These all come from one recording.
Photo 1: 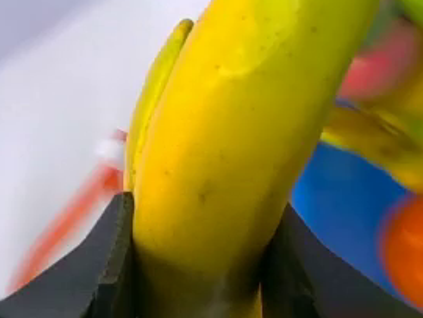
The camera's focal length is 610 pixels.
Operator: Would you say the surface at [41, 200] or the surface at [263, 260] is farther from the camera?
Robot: surface at [41, 200]
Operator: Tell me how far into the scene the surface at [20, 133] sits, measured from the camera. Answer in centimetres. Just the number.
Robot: 79.7
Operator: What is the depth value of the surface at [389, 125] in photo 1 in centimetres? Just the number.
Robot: 36.2
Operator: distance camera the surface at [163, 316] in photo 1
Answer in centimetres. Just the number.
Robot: 11.9
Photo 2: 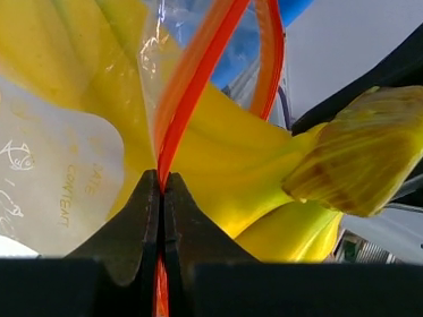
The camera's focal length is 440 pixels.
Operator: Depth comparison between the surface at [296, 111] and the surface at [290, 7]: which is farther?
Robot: surface at [296, 111]
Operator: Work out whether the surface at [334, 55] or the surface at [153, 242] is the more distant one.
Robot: surface at [334, 55]
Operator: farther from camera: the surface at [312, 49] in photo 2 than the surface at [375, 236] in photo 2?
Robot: Yes.
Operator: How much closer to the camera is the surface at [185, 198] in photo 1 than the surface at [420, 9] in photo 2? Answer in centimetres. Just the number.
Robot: 52.5
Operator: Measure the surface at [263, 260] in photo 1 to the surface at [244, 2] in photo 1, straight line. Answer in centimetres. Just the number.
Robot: 4.9
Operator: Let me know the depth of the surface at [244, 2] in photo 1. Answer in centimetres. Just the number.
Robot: 9.1
